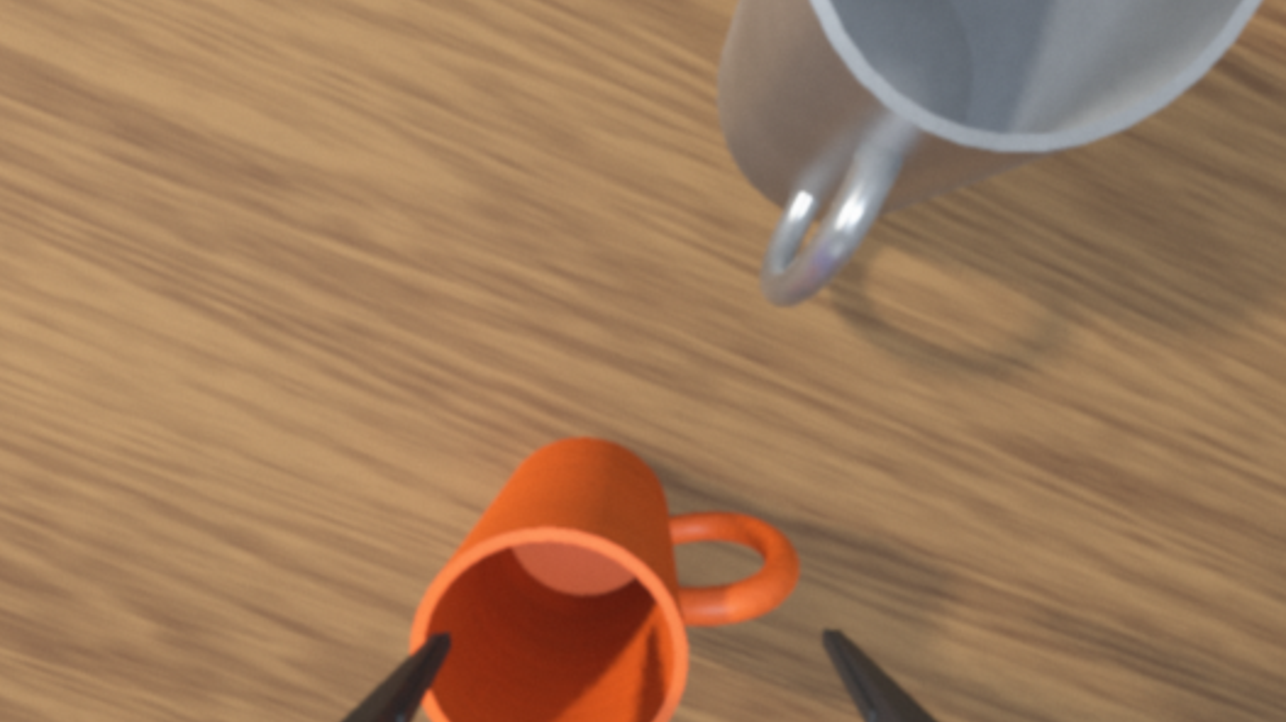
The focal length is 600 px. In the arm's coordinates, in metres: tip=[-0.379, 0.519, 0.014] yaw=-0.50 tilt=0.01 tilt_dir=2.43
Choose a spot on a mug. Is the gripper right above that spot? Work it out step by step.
Mug: pixel (577, 615)
Going straight down, the gripper lands at: (638, 506)
Offset right in the image ≈ -0.022 m
Offset up in the image ≈ -0.036 m
Image right, in the arm's axes = (cos(yaw), sin(yaw)) = (cos(-0.50), sin(-0.50)) = (0.878, -0.479)
Image up, in the arm's axes = (-sin(yaw), cos(yaw)) = (0.479, 0.878)
Move = offset right × image right + offset up × image up = -0.022 × (0.878, -0.479) + (-0.036) × (0.479, 0.878) = (-0.037, -0.021) m
Goal = tip + move = (-0.379, 0.519) + (-0.037, -0.021) = (-0.416, 0.498) m
Distance to move = √((-0.037)² + (-0.021)²) = 0.043 m
Lined up (within 0.02 m)? 0.043 ≥ 0.02, so no
